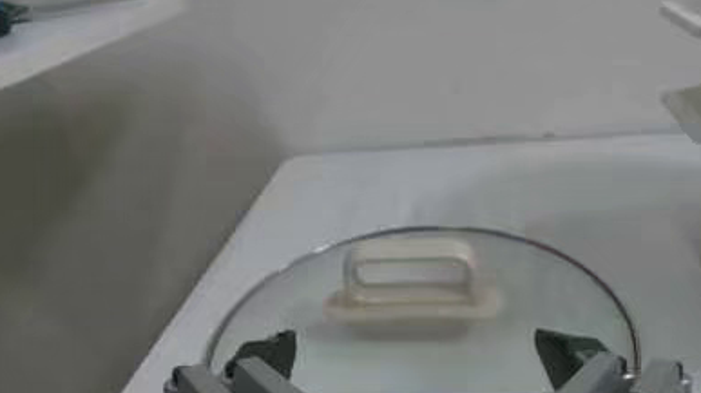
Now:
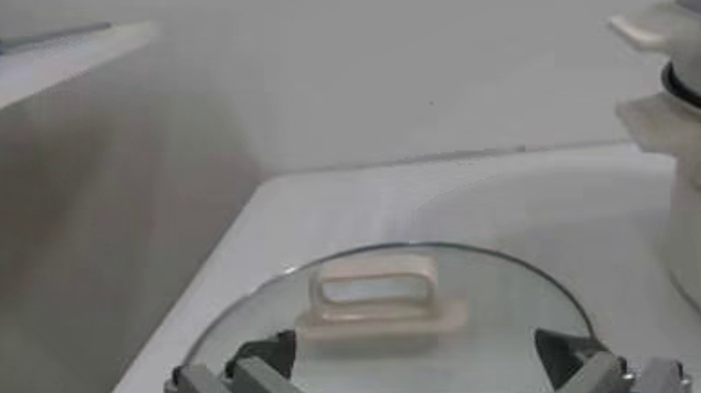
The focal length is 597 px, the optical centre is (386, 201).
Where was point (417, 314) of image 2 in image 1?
[454, 298]
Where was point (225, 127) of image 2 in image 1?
[249, 103]
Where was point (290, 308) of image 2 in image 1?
[323, 288]
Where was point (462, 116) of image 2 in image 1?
[490, 100]
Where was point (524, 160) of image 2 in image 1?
[552, 146]
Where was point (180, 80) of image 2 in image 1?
[205, 54]
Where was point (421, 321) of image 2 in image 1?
[457, 306]
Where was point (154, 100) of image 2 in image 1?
[178, 73]
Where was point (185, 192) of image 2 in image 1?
[206, 168]
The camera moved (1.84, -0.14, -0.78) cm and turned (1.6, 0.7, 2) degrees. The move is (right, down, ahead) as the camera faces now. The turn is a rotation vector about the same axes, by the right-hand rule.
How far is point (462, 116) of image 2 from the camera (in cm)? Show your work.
Same point in image 1: (490, 100)
Lens distortion: small
With the camera's turn undone = (490, 100) rotated by (-1.6, -0.7, -2) degrees = (479, 114)
Disparity in x = 479 - 462 = 17 px
Pixels from centre = 479 - 386 = 93 px
Depth = (focal length * move right - pixels from centre * move ahead) / disparity = (597 * 1.84 - 93 * (-0.78)) / 17 = (1098.48 - (-72.54)) / 17 = 1171.02 / 17 = 68.9 cm
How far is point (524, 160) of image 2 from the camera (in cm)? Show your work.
Same point in image 1: (552, 146)
Lens distortion: small
With the camera's turn undone = (552, 146) rotated by (-1.6, -0.7, -2) degrees = (542, 157)
Disparity in x = 542 - 524 = 18 px
Pixels from centre = 542 - 386 = 156 px
Depth = (focal length * move right - pixels from centre * move ahead) / disparity = (597 * 1.84 - 156 * (-0.78)) / 18 = (1098.48 - (-121.68)) / 18 = 1220.16 / 18 = 67.8 cm
